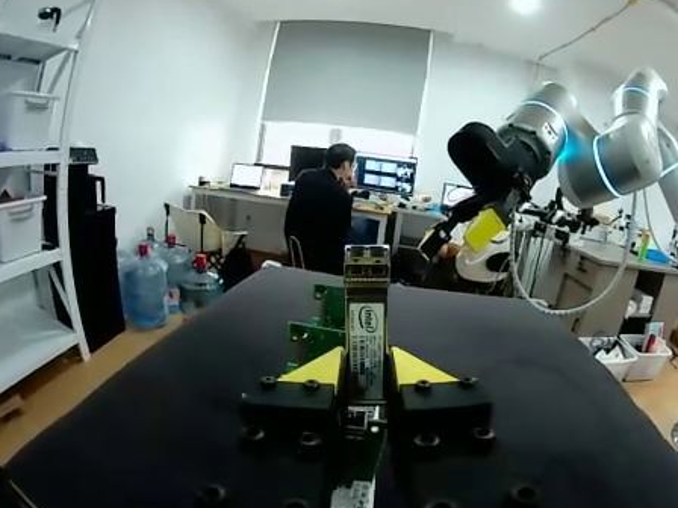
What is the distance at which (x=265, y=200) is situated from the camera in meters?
2.508

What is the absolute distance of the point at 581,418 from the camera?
0.909 feet

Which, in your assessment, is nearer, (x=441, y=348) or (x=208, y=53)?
(x=441, y=348)

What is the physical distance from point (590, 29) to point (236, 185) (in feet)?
11.348

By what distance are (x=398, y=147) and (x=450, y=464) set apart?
122.88 inches

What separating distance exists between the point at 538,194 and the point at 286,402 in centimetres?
332.7

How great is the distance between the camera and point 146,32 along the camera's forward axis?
150.8cm

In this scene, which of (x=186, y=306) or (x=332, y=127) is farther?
(x=332, y=127)

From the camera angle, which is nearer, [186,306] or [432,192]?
[186,306]

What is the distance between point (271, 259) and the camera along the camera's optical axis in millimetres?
3260

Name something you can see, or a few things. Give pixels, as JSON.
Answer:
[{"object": "optical module", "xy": [365, 303]}]

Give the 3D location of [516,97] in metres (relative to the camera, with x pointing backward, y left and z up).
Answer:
(-2.548, -1.768, 1.559)

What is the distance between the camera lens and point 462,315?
58.8 cm

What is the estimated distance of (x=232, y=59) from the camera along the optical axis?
8.690 feet

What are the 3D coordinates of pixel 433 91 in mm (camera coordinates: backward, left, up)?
(-2718, -906, 1584)

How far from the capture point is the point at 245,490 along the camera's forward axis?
0.056 metres

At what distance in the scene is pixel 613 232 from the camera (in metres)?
2.107

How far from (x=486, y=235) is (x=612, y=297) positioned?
1971mm
